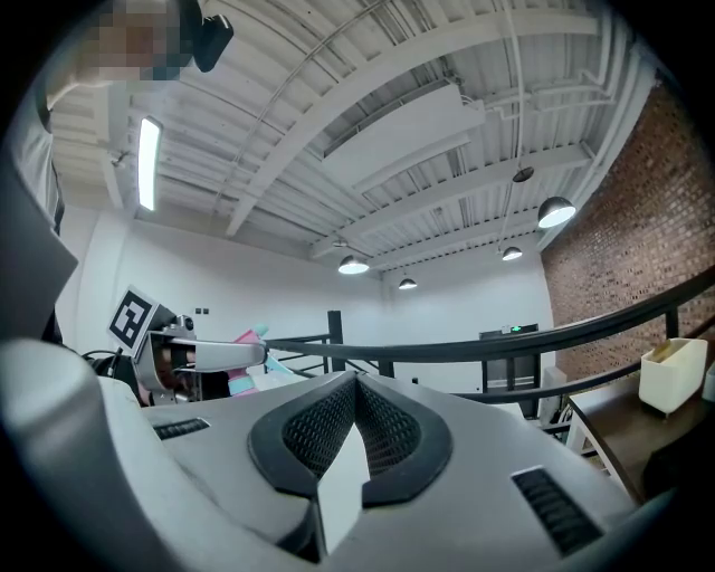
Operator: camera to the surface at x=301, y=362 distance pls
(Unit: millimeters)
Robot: The surface at x=301, y=362 lies at roughly 3111 millimeters from the camera.
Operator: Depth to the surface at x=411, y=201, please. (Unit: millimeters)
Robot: The camera is separated from the surface at x=411, y=201 by 2565 millimeters.
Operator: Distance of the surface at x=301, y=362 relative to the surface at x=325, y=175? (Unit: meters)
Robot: The real-world distance between the surface at x=325, y=175 and the surface at x=301, y=362 is approximately 3.318 meters.
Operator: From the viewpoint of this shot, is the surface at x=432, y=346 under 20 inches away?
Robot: no
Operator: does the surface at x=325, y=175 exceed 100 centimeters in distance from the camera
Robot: yes
